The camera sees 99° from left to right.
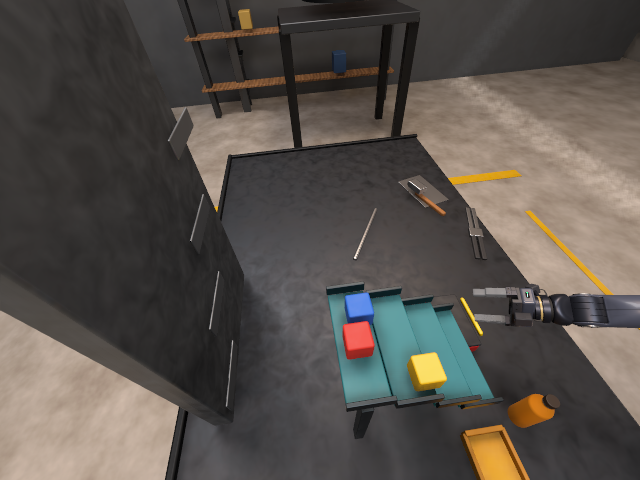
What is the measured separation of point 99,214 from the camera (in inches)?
14.59

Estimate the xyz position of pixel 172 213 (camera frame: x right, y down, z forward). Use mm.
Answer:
(-310, -56, 577)

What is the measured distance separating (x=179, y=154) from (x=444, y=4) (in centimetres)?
527.8

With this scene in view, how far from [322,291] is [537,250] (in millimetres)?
2068

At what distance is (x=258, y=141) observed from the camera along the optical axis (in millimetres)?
3679

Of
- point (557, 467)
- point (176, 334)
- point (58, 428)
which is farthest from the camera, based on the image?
point (58, 428)

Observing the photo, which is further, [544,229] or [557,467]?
[544,229]

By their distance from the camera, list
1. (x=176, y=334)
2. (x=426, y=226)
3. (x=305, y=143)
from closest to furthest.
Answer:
(x=176, y=334) → (x=426, y=226) → (x=305, y=143)

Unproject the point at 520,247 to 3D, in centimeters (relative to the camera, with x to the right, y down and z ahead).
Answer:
(162.1, 6.1, 221.9)

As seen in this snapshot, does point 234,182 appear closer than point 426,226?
No

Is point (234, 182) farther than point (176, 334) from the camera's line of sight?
Yes

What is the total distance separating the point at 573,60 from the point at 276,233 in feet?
22.24

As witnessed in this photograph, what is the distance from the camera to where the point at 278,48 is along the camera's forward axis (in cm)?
423.5

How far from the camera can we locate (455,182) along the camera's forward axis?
282.9 centimetres

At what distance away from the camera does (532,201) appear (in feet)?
8.47

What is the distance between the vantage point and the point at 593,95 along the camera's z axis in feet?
13.37

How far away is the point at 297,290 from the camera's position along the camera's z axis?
106.3 cm

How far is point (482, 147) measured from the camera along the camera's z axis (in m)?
3.27

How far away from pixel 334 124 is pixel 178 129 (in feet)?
11.75

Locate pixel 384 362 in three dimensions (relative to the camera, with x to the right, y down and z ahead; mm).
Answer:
(128, 243, 544)

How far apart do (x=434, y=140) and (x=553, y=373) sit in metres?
3.19

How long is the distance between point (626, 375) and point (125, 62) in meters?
2.58

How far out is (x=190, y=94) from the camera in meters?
4.54
